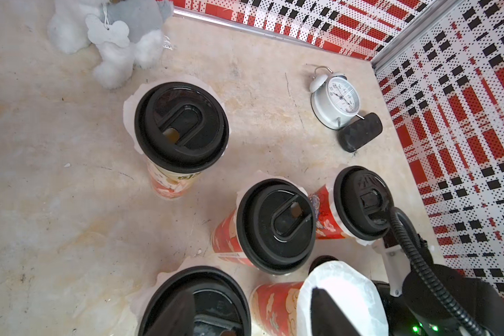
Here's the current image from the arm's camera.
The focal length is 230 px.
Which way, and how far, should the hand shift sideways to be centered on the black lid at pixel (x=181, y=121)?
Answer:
left 6.6 centimeters
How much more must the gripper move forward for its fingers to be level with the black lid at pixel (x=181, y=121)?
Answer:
14.9 centimeters
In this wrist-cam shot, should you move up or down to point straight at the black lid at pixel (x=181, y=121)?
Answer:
up
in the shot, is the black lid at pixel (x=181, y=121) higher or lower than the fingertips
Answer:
higher
